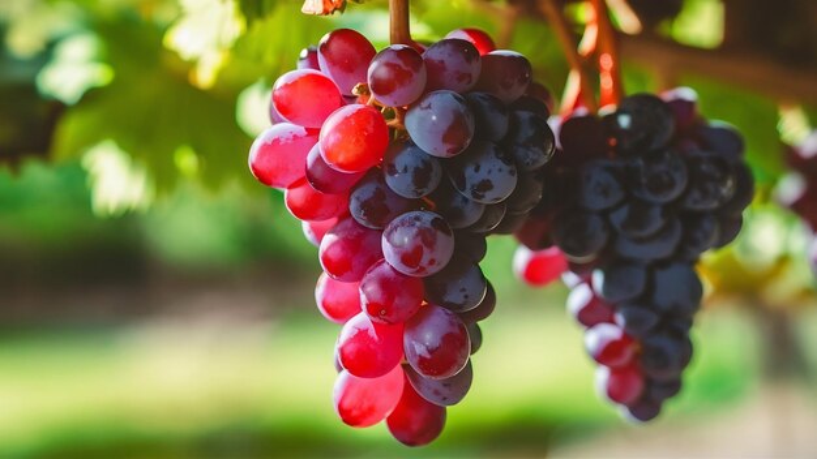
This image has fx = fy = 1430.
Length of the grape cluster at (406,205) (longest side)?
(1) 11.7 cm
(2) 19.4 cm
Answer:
1
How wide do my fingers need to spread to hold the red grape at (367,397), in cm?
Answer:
1.8 cm
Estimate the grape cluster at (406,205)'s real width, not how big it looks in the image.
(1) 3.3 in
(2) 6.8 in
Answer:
1
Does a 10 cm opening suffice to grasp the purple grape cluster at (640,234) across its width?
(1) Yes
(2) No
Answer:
1
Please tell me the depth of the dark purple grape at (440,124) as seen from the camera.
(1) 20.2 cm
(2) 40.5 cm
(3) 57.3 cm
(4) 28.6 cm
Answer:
2
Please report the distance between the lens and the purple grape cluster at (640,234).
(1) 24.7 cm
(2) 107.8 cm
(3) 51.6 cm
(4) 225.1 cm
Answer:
3
